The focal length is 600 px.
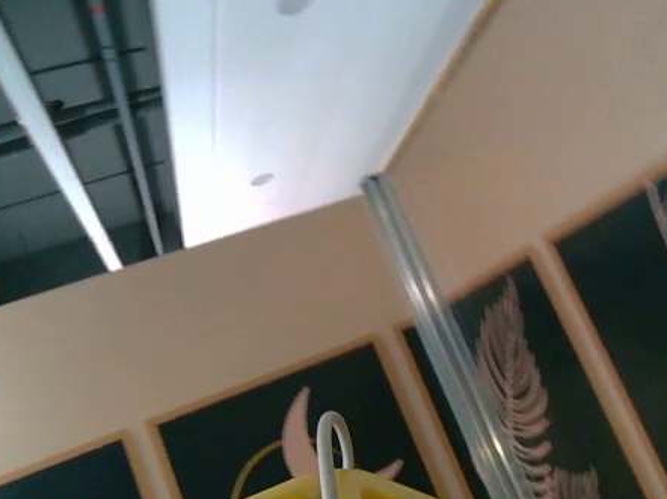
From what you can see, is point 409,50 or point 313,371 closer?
point 313,371

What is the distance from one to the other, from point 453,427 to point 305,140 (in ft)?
7.96

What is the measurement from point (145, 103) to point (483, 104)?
2346mm

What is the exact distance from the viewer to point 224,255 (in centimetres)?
81.4

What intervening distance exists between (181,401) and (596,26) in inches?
23.86

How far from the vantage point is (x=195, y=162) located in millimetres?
2902

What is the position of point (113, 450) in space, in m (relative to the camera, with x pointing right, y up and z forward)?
(-0.271, -0.247, 0.713)

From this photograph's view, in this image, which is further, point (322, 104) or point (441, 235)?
point (322, 104)

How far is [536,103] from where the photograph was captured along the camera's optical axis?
550 mm

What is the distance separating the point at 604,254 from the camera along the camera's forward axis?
52.5 cm

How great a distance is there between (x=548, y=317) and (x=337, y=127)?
2534 millimetres

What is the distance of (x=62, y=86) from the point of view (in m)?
3.36

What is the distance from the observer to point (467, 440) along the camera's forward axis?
0.81 m

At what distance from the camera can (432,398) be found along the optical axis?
32.16 inches

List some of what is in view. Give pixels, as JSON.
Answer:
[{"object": "pale grey cable", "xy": [325, 457]}]

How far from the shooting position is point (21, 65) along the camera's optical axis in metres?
1.86

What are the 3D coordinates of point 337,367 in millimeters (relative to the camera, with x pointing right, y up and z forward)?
(5, -160, 804)

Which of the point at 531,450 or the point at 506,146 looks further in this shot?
the point at 531,450
